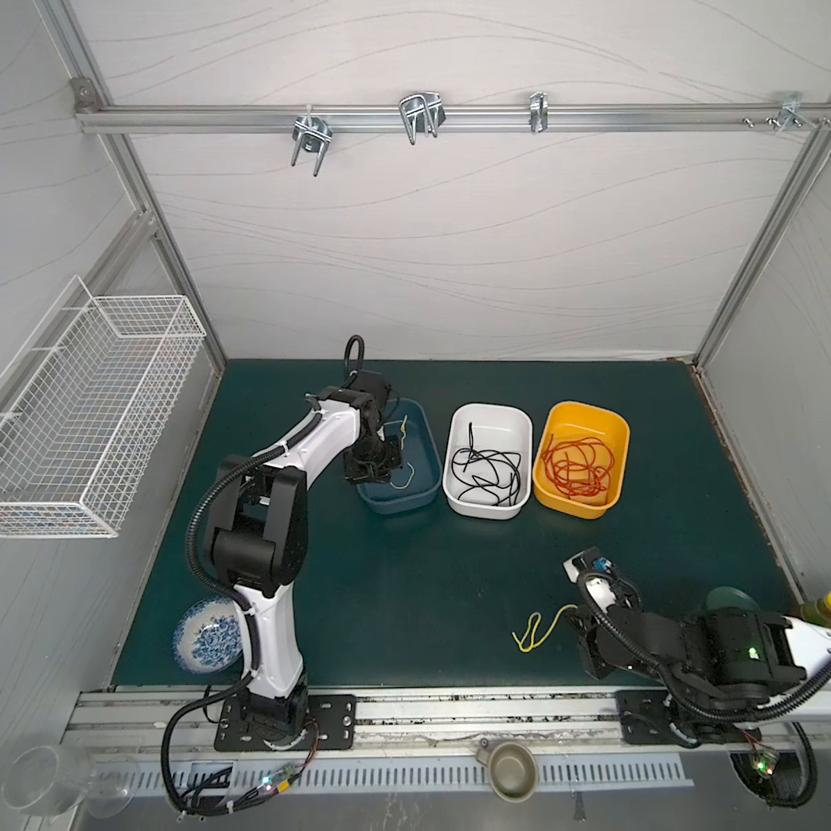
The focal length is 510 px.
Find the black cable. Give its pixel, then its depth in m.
(494, 475), 1.029 m
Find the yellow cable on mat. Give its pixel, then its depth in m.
(543, 614), 0.699 m
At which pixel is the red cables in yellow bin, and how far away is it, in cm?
(582, 466), 104.4 cm
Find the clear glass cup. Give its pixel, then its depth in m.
(104, 786), 0.680 m
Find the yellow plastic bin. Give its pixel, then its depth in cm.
(579, 465), 104.5 cm
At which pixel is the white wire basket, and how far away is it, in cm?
(60, 453), 68.0 cm
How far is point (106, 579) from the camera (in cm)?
83.6
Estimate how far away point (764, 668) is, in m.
0.482
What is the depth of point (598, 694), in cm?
78.6
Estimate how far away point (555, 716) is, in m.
0.766
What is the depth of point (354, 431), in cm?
69.9
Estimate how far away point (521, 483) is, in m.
1.015
